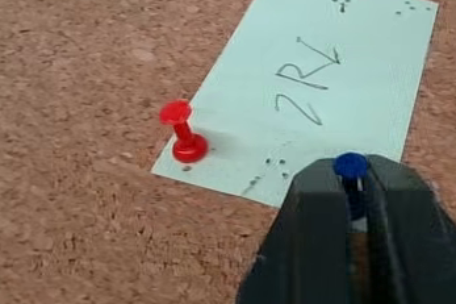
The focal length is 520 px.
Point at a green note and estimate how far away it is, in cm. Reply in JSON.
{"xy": [312, 88], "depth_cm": 12.5}
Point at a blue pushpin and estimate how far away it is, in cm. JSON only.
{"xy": [350, 169], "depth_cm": 9.5}
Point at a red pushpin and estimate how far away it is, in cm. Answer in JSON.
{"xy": [184, 136], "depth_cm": 10.8}
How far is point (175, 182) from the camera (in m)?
0.108
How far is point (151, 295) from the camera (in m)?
0.093
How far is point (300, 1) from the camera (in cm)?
14.6
